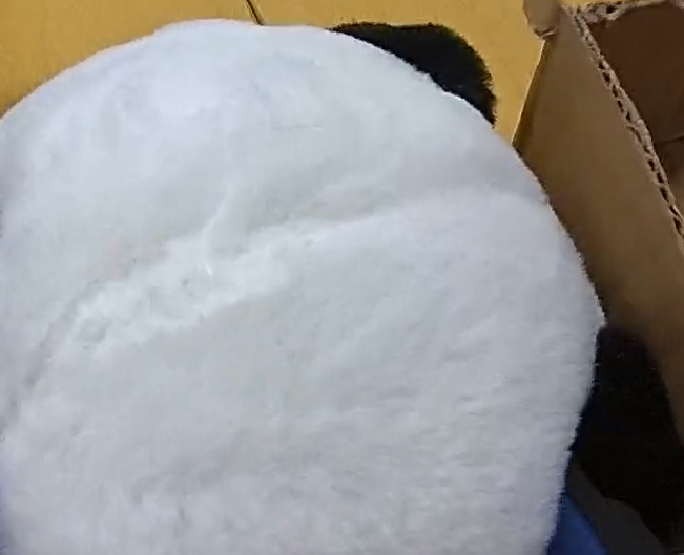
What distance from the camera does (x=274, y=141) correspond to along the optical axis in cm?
9.3

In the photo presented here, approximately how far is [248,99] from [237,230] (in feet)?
0.068

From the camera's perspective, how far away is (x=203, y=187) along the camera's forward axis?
9.1cm

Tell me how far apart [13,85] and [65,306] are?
0.179 m

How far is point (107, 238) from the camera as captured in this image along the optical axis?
0.299 ft

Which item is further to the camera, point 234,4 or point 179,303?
point 234,4

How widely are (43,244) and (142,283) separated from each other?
19 mm

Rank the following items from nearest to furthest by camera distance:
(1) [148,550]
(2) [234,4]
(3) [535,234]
(1) [148,550], (3) [535,234], (2) [234,4]

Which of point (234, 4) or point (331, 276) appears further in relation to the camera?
point (234, 4)

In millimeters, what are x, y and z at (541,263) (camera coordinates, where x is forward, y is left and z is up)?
(97, -31, 2)

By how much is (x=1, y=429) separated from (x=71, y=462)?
0.018 metres

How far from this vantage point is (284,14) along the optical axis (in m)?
0.230

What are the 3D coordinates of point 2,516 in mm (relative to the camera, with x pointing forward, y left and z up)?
(86, 52, -39)

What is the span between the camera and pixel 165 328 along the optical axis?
0.088 metres

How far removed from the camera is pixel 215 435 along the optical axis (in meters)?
0.083

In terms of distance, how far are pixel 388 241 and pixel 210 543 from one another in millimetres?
48

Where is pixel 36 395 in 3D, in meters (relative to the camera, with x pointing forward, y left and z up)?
(0.088, 0.046, -0.018)

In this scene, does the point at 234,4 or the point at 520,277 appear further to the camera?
the point at 234,4

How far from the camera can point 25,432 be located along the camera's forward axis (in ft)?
0.288

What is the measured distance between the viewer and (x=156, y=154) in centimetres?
9.2

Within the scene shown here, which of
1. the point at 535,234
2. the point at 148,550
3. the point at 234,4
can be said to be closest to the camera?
the point at 148,550

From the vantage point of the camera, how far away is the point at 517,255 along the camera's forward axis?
0.313 ft
